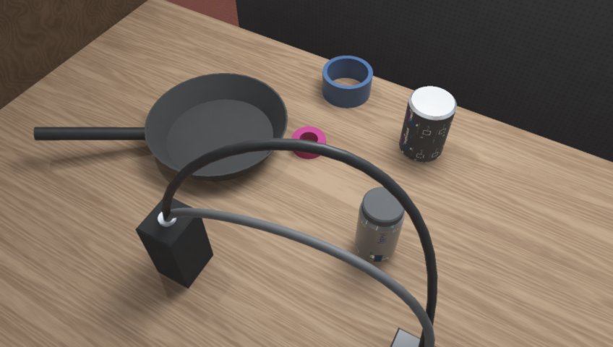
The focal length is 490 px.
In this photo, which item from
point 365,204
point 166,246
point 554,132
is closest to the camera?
point 166,246

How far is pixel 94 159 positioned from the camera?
2.713 ft

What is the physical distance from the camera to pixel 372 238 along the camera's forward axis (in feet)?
2.15

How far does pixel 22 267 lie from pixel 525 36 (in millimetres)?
1070

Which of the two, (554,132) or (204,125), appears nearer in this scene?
(204,125)

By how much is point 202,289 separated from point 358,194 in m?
0.28

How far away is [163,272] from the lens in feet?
2.23

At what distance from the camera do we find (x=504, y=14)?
1071 mm

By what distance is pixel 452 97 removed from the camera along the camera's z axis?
2.488ft

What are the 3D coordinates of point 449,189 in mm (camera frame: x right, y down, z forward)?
(232, 26, 786)

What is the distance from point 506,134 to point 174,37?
691 mm

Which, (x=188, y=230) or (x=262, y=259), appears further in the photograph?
(x=262, y=259)

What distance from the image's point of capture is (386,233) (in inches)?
25.17

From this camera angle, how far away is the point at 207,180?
790mm

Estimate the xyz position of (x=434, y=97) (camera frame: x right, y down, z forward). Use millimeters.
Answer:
(199, -118, 758)

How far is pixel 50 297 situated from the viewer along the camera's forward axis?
2.213ft

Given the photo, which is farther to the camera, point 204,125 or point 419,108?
point 204,125

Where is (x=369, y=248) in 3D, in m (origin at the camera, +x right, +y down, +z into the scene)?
(0.088, 0.104, 0.676)

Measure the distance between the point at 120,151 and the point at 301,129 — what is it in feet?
1.03

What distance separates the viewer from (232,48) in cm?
100.9

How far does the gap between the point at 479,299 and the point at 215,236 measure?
390mm

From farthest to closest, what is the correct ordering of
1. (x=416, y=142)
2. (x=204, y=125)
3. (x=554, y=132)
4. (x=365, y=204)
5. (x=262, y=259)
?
(x=554, y=132) > (x=204, y=125) > (x=416, y=142) > (x=262, y=259) > (x=365, y=204)

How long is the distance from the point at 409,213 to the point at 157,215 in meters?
0.34
